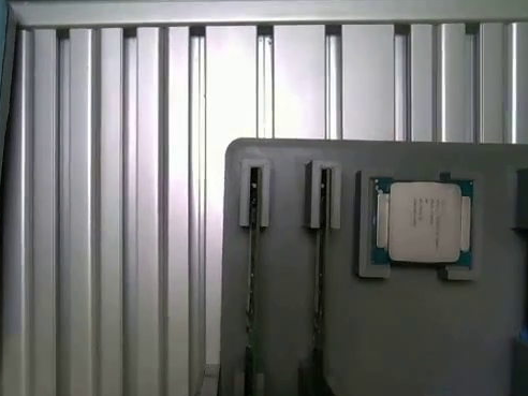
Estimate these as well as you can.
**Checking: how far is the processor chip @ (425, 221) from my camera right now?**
Depth: 22.0 centimetres.

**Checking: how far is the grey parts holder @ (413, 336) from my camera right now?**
Depth: 23.4 centimetres.

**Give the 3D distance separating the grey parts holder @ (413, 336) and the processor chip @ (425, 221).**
Approximately 6.5 centimetres.

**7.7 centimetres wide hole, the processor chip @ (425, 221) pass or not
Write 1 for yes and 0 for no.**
1

